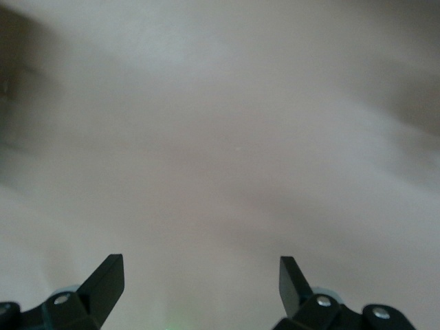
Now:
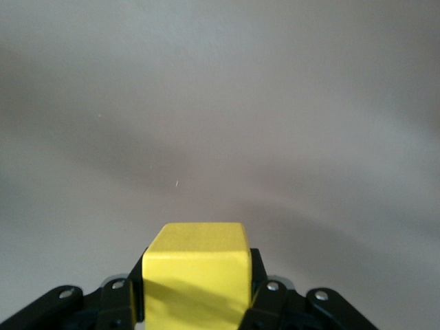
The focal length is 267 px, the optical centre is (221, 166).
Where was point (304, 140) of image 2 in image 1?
[317, 118]
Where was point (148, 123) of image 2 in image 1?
[222, 110]
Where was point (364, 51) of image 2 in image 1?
[347, 67]
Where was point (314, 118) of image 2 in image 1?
[322, 105]
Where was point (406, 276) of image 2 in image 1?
[377, 197]
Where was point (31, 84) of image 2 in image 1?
[144, 87]
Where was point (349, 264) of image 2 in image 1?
[344, 192]
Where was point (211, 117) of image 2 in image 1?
[262, 105]
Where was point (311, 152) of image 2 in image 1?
[320, 125]
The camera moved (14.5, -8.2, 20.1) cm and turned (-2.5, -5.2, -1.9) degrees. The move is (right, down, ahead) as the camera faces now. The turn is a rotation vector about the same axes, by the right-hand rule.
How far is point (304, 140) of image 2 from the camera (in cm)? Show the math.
Match in image 1: (317, 118)
Lens distortion: small
Without the rotation = (317, 118) rotated by (2.5, 5.2, 1.9) degrees = (348, 108)
Disparity in x = 348 - 304 = 44 px
Pixels from centre = 348 - 221 = 127 px
Depth = (focal length * move right - pixels from centre * move ahead) / disparity = (267 * 14.5 - 127 * 20.1) / 44 = (3871.5 - 2552.7) / 44 = 1318.8 / 44 = 30.0 cm
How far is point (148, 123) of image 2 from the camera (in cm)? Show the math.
Match in image 1: (222, 110)
Lens distortion: small
Without the rotation = (222, 110) rotated by (2.5, 5.2, 1.9) degrees = (249, 98)
Disparity in x = 249 - 148 = 101 px
Pixels from centre = 249 - 221 = 28 px
Depth = (focal length * move right - pixels from centre * move ahead) / disparity = (267 * 14.5 - 28 * 20.1) / 101 = (3871.5 - 562.8) / 101 = 3308.7 / 101 = 32.8 cm
